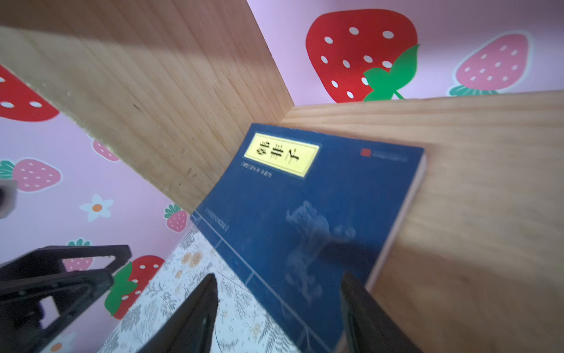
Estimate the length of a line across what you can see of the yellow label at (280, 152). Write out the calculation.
Real size ≈ 3.1 cm
Edges: (276, 168), (285, 138)
Apparent size = √((285 − 276)² + (168 − 138)²) = 31 px
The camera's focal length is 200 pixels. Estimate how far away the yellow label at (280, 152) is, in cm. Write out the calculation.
Depth = focal length × real size / apparent size = 200 × 3.1 / 31 = 20.0 cm
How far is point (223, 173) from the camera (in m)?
0.240
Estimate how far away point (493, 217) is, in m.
0.101
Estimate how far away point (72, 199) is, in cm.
46.5
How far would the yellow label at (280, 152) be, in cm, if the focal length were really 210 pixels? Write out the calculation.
Depth = focal length × real size / apparent size = 210 × 3.1 / 31 = 21.0 cm
